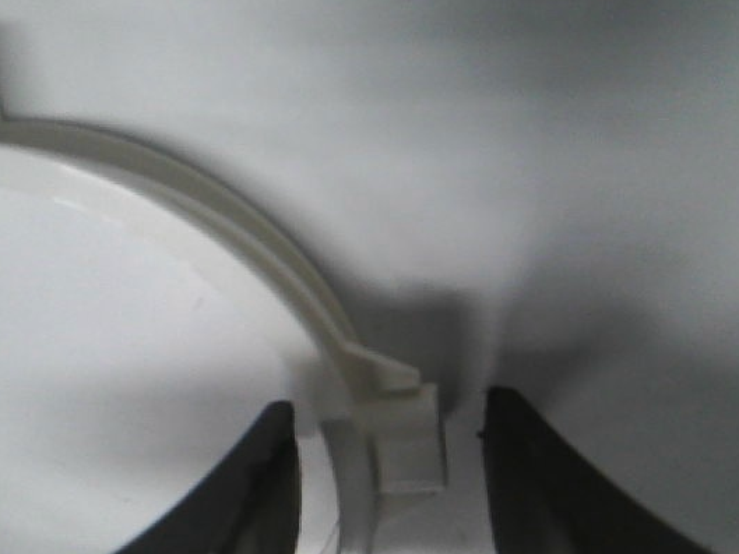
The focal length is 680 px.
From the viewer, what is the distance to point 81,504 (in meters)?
0.131

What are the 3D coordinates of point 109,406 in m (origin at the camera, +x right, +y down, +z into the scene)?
(-0.046, 0.023, 0.125)

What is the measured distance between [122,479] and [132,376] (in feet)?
0.069

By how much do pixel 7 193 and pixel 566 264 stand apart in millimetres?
92

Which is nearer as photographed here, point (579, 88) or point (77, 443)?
point (579, 88)

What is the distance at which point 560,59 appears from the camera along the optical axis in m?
0.101

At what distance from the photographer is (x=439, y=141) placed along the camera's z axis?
0.349 feet

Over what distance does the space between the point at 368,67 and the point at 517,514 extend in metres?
0.069

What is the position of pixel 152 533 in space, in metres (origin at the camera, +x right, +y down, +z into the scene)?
(-0.024, 0.028, 0.077)

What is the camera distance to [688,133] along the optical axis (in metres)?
0.103

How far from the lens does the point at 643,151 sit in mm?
104

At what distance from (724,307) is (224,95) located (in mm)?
88

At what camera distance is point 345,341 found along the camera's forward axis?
110 millimetres

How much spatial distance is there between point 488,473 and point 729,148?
0.064 metres

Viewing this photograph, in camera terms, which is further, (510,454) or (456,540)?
(456,540)

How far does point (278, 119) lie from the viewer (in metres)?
0.108

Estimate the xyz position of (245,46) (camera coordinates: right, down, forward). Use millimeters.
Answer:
(-19, -35, 106)

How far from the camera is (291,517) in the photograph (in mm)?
105

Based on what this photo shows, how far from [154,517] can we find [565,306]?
0.084 metres

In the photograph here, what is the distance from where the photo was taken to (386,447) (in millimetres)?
108

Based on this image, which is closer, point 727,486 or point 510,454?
point 510,454
